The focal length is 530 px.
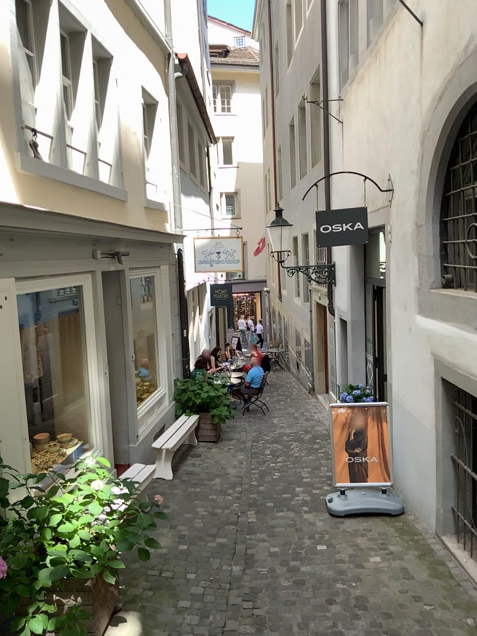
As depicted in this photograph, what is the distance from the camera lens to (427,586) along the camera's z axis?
4.05 m

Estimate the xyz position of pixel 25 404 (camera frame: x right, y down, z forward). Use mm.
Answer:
(-1673, 692, 4129)

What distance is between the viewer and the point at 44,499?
11.2 feet

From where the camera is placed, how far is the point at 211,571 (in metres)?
4.41

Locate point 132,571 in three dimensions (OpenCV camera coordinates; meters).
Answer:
(-0.88, 2.09, 4.34)

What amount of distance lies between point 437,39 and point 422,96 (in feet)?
1.39

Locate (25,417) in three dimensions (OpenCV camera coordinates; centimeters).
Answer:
(-165, 78, 408)

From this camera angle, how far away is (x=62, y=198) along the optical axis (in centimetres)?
472

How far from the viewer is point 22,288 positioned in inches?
166

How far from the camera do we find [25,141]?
4.21 metres

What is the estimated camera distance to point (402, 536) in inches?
193

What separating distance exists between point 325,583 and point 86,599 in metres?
1.84

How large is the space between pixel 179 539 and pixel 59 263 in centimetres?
277

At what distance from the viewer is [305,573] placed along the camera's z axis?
433 centimetres

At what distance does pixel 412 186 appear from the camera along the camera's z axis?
4.74 m
